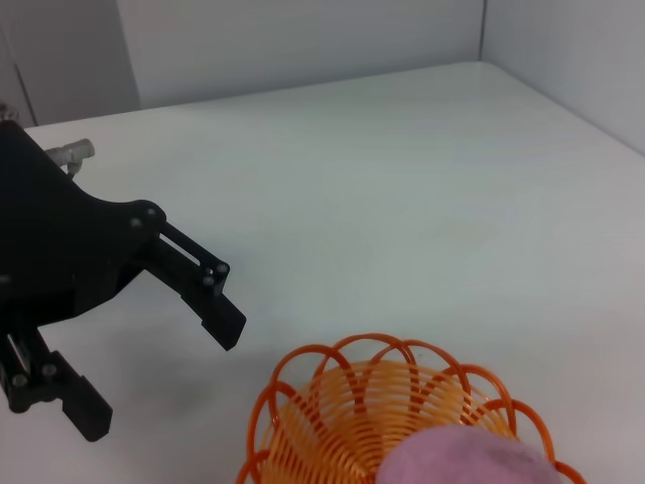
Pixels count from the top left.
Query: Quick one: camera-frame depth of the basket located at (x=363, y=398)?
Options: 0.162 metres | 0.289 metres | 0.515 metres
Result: 0.289 metres
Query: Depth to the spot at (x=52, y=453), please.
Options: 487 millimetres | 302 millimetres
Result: 302 millimetres
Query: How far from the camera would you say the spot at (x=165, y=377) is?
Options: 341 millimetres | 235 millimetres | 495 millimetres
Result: 341 millimetres
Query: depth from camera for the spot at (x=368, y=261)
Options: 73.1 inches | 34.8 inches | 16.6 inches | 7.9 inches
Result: 16.6 inches
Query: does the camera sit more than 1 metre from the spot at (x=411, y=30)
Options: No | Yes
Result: No
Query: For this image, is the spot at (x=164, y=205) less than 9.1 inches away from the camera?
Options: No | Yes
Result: No
